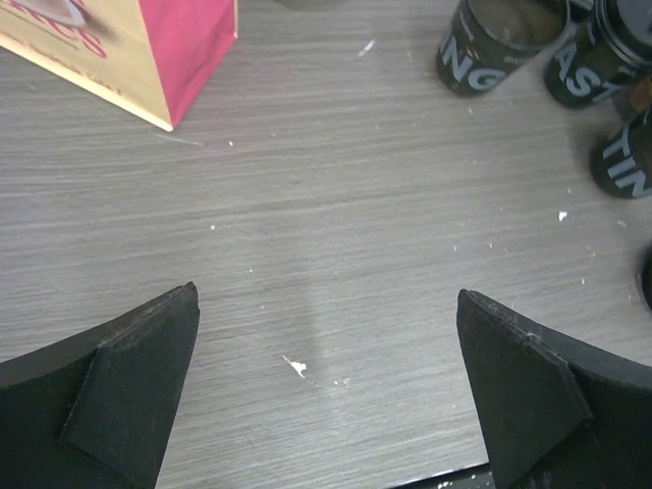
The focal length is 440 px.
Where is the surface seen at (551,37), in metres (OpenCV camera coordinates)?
(0.180, -0.165, 0.345)

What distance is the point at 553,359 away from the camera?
86 millimetres

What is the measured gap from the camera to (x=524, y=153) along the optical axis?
0.42m

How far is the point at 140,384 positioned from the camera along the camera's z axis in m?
0.11

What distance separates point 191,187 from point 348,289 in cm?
15.1

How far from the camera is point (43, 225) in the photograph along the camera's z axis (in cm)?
33.0

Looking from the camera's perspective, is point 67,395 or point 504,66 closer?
point 67,395

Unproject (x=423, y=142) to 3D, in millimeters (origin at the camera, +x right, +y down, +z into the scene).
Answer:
(89, -93, 400)

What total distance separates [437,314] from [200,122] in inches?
10.01

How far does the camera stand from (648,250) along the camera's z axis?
416mm

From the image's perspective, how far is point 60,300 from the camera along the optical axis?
12.61 inches

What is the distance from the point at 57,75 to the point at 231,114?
140mm

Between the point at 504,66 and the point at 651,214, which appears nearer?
the point at 504,66

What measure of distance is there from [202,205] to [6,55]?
197mm

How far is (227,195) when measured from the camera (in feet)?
1.18

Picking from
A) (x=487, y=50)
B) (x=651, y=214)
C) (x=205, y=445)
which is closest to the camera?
(x=205, y=445)

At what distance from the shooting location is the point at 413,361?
35.4cm
